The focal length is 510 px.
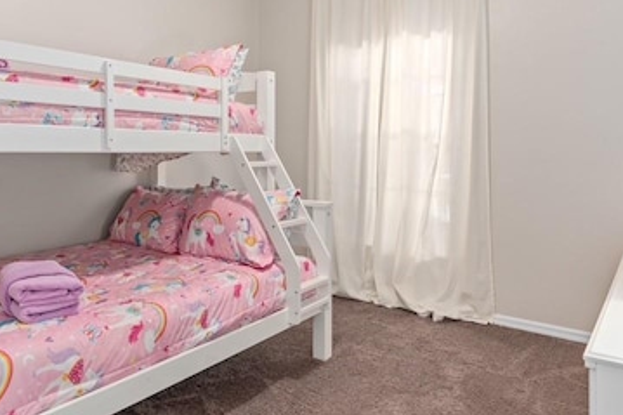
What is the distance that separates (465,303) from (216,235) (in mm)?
1794

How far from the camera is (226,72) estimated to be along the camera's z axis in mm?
2407

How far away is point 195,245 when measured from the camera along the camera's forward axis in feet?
8.41

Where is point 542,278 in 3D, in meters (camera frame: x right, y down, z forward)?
(1.34, 0.40, 3.27)

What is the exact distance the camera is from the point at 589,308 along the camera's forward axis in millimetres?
3162

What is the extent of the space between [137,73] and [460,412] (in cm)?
195

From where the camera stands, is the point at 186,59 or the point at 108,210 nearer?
the point at 186,59

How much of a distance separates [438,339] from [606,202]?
1196 millimetres

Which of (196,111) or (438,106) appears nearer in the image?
(196,111)

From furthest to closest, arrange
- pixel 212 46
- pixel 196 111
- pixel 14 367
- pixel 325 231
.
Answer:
pixel 212 46
pixel 325 231
pixel 196 111
pixel 14 367

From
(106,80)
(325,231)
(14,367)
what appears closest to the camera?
(14,367)

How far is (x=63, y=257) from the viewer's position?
2.52 m

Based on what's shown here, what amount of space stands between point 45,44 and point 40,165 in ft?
2.21

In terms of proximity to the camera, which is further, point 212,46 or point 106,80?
point 212,46

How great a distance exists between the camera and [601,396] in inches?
49.2

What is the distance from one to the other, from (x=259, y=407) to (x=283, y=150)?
2.27m

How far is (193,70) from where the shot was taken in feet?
8.18

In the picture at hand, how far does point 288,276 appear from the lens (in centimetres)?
248

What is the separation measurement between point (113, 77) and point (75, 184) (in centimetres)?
127

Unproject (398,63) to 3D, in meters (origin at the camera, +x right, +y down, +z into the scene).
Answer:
(0.58, -0.99, 3.49)

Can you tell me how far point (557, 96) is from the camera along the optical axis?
3102mm

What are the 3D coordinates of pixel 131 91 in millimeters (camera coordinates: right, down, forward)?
(-754, -484, 2009)

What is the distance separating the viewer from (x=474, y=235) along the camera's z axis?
133 inches
